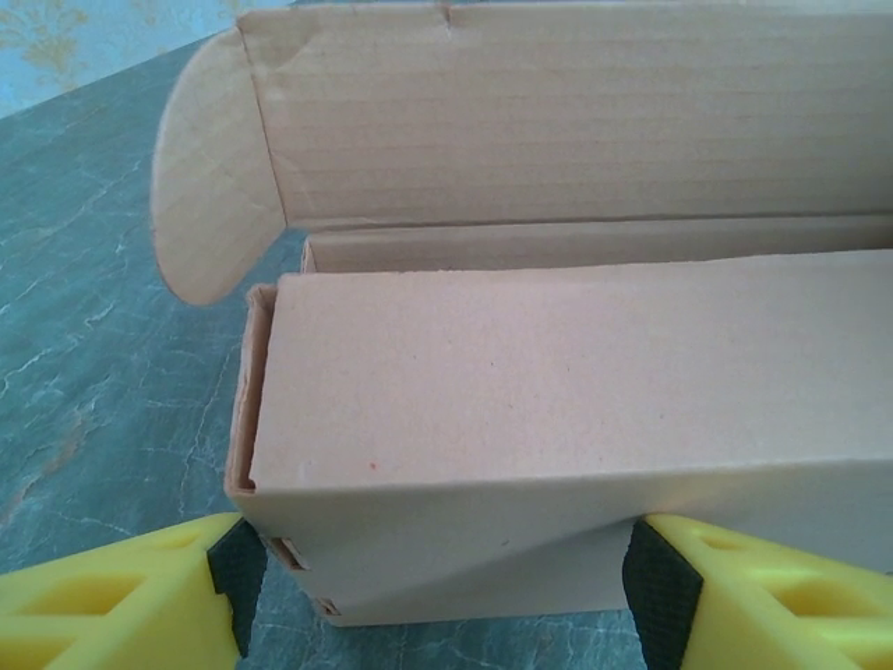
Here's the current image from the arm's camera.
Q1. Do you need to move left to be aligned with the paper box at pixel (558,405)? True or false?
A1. false

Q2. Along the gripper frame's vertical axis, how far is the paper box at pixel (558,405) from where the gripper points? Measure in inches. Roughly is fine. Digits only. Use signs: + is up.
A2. 1

